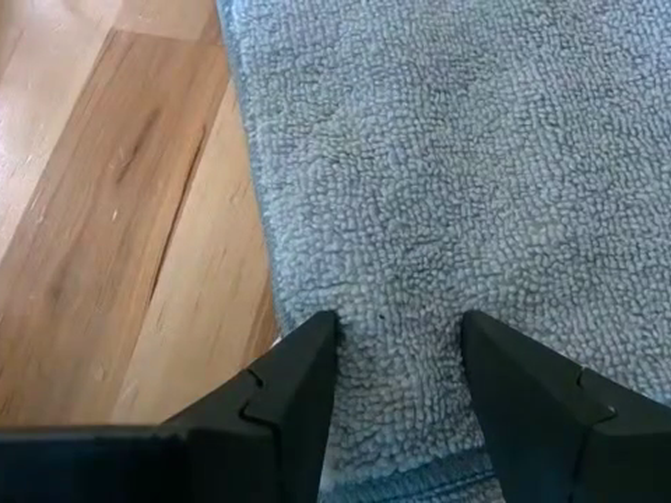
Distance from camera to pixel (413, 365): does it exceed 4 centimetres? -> Yes
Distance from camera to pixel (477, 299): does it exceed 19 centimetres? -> No
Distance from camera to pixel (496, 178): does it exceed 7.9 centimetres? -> Yes
